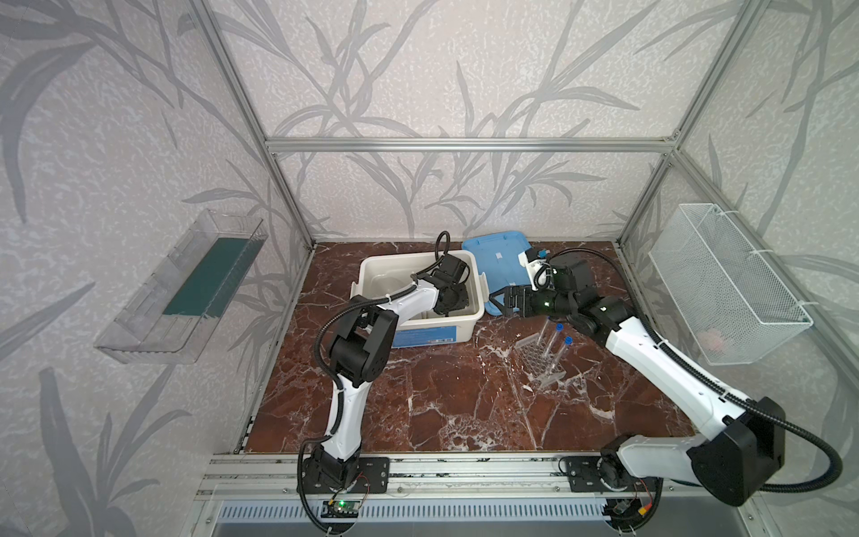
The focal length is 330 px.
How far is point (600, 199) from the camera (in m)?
1.152
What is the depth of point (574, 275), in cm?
58.0
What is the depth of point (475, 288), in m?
0.890
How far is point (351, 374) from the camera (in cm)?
57.8
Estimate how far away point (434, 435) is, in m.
0.811
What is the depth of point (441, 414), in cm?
84.5
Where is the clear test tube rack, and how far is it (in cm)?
(538, 363), 90.9 cm
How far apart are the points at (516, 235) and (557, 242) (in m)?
0.153
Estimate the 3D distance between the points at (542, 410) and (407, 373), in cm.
36.9
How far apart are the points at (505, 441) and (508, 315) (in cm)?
33.9
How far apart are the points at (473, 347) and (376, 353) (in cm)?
46.6
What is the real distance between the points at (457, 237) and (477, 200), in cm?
18.4
